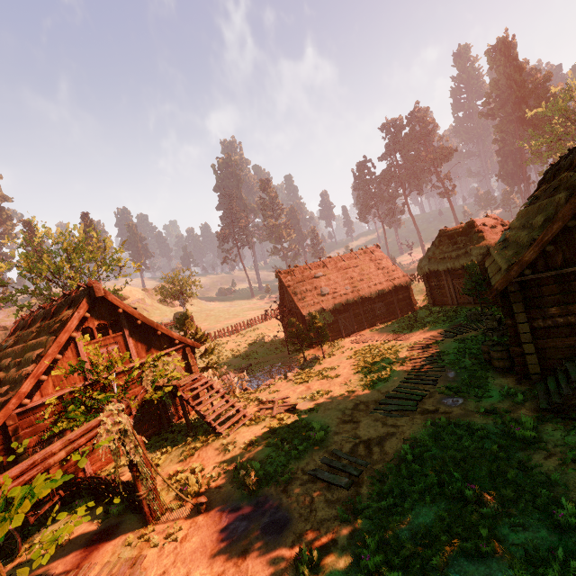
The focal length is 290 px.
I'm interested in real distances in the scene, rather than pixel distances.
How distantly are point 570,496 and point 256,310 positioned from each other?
56199 millimetres

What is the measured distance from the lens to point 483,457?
716cm

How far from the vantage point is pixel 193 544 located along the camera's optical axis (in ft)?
23.7

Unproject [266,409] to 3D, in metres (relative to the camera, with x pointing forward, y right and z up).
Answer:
(13.78, -1.01, -5.79)

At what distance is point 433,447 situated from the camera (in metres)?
7.92

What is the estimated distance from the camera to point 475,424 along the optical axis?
830 centimetres

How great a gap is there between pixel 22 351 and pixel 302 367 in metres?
15.9

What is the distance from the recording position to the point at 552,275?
9594mm

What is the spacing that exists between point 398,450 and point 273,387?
11016 millimetres

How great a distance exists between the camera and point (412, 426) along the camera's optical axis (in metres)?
9.04

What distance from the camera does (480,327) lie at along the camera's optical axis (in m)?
17.1

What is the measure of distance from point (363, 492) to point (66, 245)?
30.5m

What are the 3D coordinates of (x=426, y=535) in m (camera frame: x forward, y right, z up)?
(5.68, 2.72, -4.89)

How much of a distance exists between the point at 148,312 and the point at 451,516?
6217 cm

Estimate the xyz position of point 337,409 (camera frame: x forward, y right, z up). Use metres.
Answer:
(12.16, 2.07, -5.11)

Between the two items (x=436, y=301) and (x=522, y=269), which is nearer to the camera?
(x=522, y=269)

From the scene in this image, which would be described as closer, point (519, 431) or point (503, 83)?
point (519, 431)

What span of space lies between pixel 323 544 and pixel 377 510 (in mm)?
1416

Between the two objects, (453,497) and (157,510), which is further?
(157,510)

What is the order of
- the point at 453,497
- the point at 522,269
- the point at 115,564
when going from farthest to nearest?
the point at 522,269 > the point at 115,564 > the point at 453,497

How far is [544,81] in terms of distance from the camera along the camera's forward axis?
2265 inches

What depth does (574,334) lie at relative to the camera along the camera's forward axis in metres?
9.55

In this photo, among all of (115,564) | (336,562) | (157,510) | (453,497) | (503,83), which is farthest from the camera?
(503,83)
